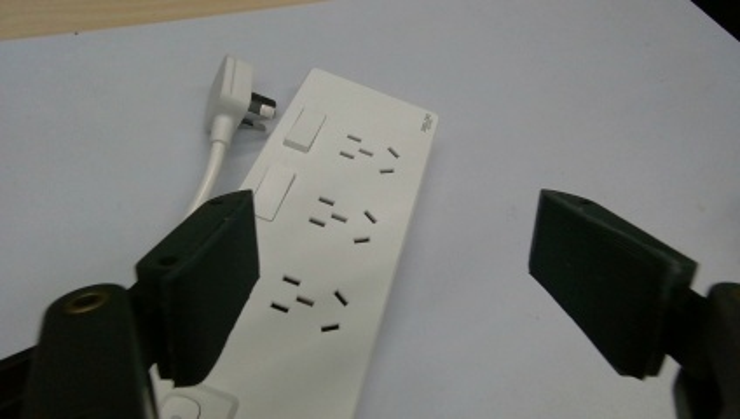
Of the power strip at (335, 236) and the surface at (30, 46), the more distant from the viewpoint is the surface at (30, 46).
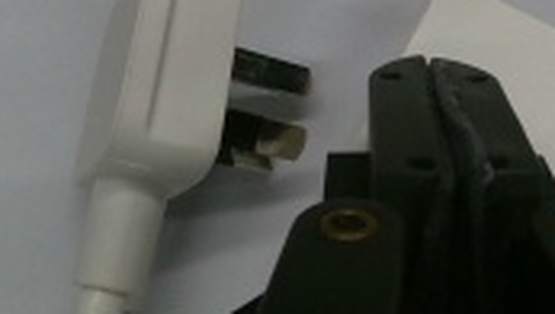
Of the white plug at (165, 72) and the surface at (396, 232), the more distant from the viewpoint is the white plug at (165, 72).
